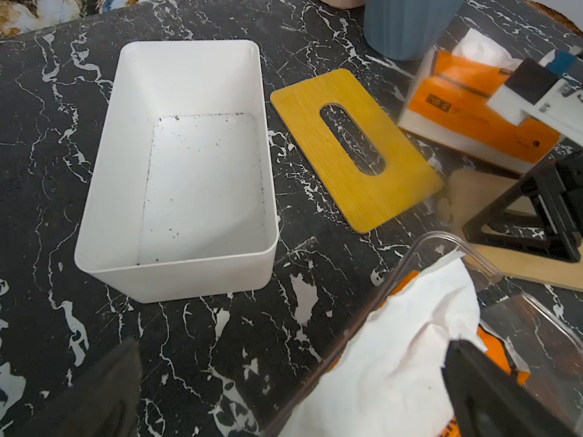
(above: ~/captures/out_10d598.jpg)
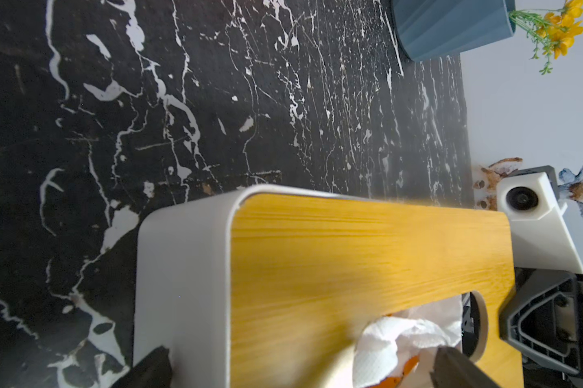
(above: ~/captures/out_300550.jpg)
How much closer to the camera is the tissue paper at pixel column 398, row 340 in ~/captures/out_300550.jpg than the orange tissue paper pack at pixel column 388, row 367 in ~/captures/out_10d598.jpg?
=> 5.3 cm
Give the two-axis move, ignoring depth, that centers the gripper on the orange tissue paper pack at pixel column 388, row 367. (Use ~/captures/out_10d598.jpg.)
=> Right by 5.0 cm / down by 7.9 cm
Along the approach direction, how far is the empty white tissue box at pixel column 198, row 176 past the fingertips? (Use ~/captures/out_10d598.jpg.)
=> 23.9 cm
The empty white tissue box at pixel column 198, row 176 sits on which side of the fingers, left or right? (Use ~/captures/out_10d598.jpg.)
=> Left
